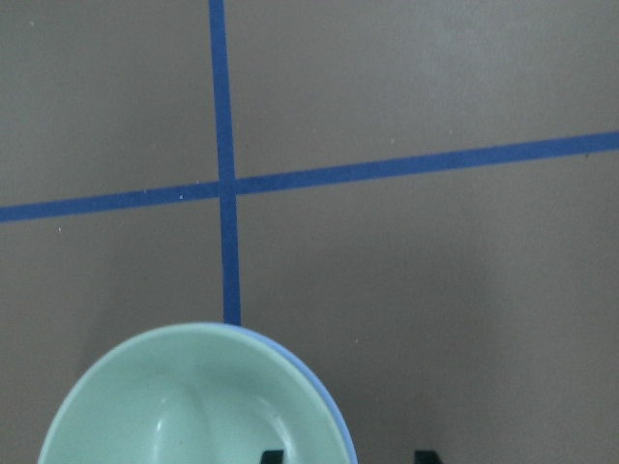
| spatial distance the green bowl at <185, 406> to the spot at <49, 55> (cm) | 24 |
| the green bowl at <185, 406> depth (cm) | 23 |
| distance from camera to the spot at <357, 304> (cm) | 24 |
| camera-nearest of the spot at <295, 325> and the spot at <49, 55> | spot at <295, 325> |
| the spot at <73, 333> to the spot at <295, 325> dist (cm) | 13 |
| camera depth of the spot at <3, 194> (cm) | 28 |
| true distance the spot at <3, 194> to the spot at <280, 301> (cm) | 19 |
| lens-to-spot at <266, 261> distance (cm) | 25 |
